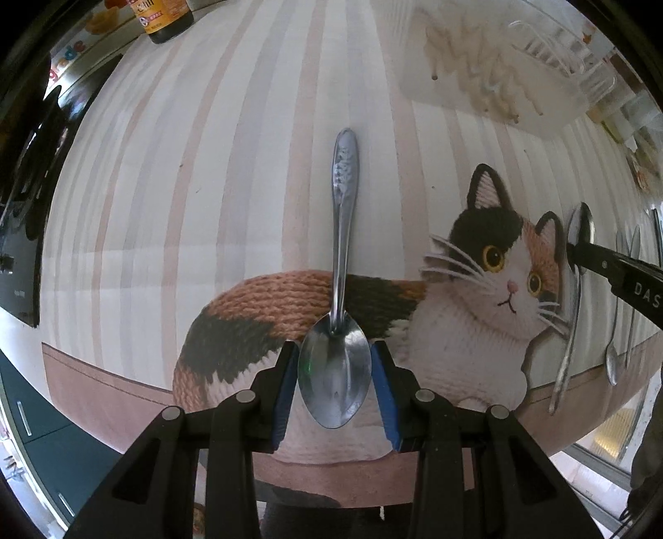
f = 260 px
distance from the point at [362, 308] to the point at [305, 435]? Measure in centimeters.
about 7.3 cm
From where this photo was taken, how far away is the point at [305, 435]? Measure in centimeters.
about 11.4 cm
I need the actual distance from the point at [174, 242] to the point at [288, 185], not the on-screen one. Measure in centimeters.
about 6.9 cm
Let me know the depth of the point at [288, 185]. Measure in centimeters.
about 12.2 cm
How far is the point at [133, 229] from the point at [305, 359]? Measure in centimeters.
about 12.9 cm
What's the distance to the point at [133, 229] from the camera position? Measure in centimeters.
about 11.6 cm
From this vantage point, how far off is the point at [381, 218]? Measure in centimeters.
about 12.4 cm
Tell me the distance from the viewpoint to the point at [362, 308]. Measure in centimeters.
about 12.3 cm
